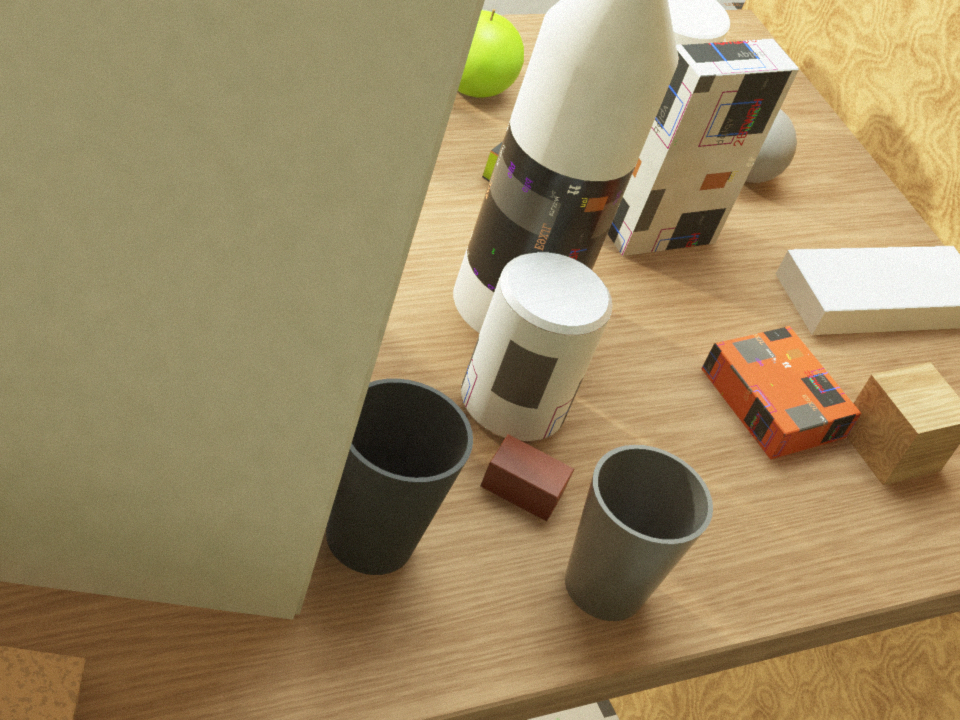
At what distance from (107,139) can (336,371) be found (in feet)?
0.541

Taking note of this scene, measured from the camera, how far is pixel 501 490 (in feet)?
3.270

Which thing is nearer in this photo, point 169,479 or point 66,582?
point 169,479

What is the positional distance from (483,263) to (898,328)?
36.2cm

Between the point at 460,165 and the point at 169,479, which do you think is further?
the point at 460,165

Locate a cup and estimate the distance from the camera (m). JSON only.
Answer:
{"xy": [646, 505], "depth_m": 0.957}

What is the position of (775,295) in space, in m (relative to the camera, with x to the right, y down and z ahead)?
(0.231, -0.050, 1.220)

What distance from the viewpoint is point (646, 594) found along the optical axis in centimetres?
93.6

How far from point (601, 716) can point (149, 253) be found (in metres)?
1.342

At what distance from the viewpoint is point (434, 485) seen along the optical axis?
2.836 feet

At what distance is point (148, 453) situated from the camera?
79.2 cm

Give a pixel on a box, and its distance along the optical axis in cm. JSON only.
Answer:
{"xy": [702, 144], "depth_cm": 114.4}

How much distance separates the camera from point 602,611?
0.946 m

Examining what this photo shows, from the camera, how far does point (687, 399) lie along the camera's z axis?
111.1cm

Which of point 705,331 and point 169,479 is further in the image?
point 705,331

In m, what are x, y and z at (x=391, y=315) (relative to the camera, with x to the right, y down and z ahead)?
(-0.062, -0.031, 1.093)

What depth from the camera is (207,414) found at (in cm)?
77.2

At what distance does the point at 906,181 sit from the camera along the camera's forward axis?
1.359m

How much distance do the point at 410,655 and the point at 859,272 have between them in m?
0.524
